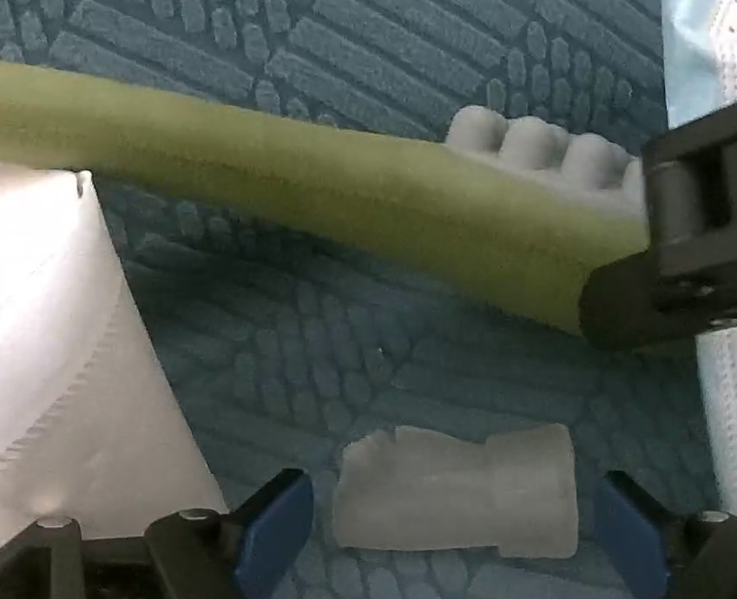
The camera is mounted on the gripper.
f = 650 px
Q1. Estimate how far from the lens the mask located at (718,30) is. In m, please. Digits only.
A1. 0.119

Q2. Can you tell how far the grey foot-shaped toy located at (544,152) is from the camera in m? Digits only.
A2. 0.159

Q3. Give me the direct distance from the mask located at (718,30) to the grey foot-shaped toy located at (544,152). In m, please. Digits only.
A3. 0.055

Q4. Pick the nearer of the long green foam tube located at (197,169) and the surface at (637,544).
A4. surface at (637,544)

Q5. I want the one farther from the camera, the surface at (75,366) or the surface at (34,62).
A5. surface at (34,62)

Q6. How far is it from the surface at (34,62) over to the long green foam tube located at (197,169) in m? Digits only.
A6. 0.087

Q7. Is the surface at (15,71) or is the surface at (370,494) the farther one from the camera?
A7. surface at (370,494)

